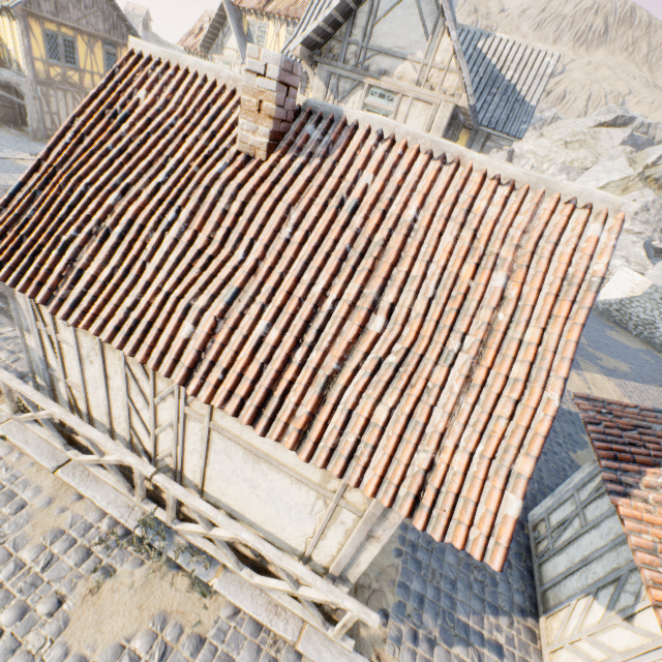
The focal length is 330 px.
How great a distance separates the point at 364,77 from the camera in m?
9.06

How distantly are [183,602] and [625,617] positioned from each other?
230 inches

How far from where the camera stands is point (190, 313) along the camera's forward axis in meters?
4.07

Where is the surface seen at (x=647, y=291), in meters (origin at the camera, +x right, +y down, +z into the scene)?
(19.48, -2.46, 20.41)

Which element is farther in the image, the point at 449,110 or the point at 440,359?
the point at 449,110

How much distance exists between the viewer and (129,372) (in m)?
4.33

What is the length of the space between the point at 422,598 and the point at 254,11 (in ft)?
98.1

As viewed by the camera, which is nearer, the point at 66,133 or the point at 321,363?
the point at 321,363

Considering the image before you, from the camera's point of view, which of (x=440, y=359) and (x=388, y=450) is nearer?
(x=388, y=450)

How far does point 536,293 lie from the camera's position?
376 centimetres

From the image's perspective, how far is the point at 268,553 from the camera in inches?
168

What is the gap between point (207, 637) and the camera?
14.2 feet

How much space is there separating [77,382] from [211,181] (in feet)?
12.0

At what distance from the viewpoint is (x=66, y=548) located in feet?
15.4

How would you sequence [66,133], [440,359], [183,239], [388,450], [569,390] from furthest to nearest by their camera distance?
[569,390] > [66,133] > [183,239] > [440,359] > [388,450]

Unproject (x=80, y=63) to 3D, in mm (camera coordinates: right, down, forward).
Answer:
(-14766, -15740, 19484)

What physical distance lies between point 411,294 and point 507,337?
1.16 meters

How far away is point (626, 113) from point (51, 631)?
72.3 metres

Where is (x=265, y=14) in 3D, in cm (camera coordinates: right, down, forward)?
(-410, -1974, 2067)

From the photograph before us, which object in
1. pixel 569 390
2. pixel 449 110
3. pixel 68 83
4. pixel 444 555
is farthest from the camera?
pixel 68 83

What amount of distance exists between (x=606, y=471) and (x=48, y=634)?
739cm

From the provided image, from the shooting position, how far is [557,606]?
5.38 meters

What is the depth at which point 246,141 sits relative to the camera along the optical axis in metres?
4.59
